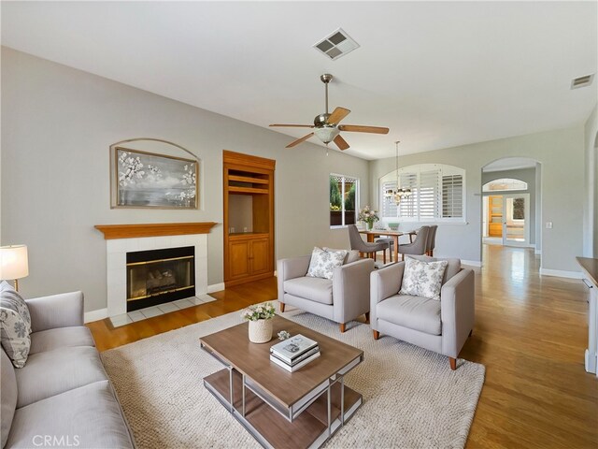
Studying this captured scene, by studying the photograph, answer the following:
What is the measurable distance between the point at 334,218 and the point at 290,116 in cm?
346

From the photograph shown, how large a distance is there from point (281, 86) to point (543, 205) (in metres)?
5.98

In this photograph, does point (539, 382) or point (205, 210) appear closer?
point (539, 382)

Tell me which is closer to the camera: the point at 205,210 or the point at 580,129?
the point at 205,210

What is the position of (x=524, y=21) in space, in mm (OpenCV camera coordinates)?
(1973, -1777, 2330)

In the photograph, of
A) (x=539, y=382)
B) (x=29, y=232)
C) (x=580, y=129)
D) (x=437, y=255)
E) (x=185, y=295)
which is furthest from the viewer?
(x=437, y=255)

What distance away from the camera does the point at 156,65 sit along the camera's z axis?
3.06 m

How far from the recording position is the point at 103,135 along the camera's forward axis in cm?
338

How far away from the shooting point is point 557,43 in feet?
8.64

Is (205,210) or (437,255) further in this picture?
(437,255)

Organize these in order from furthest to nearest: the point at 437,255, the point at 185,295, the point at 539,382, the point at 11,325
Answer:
1. the point at 437,255
2. the point at 185,295
3. the point at 539,382
4. the point at 11,325

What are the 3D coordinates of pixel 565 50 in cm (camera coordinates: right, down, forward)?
(274, -179, 274)

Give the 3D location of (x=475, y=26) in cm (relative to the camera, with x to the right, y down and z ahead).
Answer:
(158, -178, 240)

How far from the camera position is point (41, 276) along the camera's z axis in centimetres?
299

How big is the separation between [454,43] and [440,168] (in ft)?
16.5

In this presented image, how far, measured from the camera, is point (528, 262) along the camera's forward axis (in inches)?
273

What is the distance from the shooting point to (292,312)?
356 centimetres

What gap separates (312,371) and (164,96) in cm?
412

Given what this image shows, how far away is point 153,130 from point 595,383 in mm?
5362

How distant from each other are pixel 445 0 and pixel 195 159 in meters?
3.62

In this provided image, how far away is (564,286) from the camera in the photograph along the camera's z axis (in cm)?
466

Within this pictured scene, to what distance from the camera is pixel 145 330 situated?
308 cm

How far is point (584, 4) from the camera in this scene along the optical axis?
2135 millimetres
